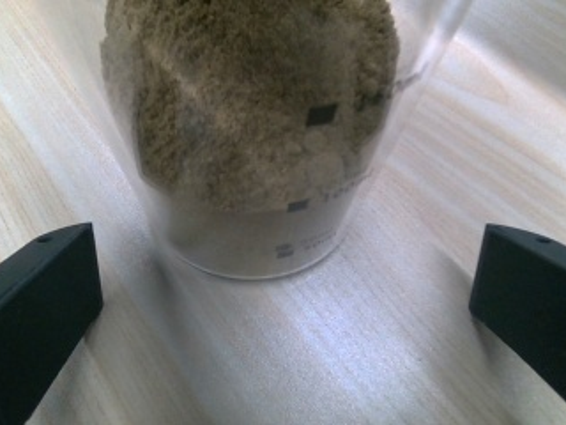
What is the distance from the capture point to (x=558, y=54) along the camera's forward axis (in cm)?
16.2

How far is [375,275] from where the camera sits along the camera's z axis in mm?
103

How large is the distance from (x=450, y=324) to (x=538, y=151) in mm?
71

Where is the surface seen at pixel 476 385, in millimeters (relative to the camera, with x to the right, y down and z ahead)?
(43, 39, 90)

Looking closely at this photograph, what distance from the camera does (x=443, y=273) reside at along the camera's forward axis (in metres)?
0.105

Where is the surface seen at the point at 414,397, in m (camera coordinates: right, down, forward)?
(0.029, 0.041, 0.087)

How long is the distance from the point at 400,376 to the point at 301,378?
0.022 metres

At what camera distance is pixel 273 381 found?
8.5cm

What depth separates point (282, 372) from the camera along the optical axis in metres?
0.086

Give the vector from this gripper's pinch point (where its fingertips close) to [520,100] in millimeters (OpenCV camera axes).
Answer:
(85, -47, 31)

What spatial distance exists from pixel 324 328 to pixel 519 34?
0.502 feet

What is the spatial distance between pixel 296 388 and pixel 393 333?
0.088 ft

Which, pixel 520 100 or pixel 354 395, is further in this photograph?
pixel 520 100

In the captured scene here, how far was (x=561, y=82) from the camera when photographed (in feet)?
0.499

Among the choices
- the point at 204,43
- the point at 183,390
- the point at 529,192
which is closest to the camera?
the point at 204,43

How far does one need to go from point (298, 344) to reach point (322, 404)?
0.013m

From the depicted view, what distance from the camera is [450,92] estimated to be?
0.466ft

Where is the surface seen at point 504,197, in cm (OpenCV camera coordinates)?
(6.5, -0.4, 11.8)

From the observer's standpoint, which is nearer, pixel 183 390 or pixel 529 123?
pixel 183 390

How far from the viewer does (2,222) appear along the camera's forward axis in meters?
0.099

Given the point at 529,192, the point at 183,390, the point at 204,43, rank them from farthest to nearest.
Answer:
the point at 529,192, the point at 183,390, the point at 204,43

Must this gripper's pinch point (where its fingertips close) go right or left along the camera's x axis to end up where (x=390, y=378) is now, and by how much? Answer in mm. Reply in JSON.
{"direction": "right", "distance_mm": 25}

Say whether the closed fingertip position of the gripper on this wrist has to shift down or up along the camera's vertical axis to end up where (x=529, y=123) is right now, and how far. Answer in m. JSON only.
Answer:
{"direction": "up", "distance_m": 0.037}

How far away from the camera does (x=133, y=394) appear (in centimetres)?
8.0

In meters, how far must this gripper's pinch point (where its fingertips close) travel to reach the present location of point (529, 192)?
0.075

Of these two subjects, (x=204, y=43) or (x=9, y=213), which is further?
(x=9, y=213)

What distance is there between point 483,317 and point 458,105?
3.17 inches
